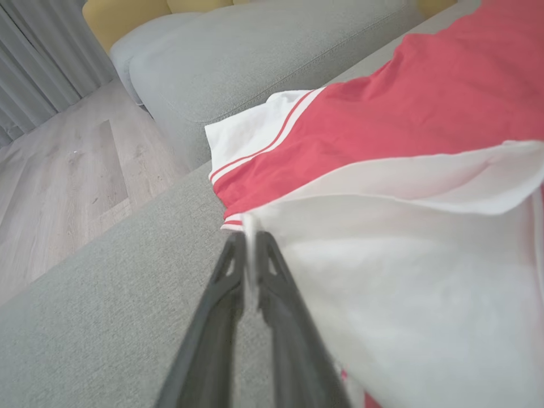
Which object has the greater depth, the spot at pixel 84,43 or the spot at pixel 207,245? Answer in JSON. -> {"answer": "spot at pixel 84,43"}
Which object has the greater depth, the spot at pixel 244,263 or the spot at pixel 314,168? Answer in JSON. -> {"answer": "spot at pixel 314,168"}
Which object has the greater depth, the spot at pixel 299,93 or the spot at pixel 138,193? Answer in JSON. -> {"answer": "spot at pixel 138,193"}
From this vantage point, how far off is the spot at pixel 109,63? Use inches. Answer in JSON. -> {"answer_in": 115.4}
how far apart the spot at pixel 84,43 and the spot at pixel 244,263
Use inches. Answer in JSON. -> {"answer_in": 146.9}
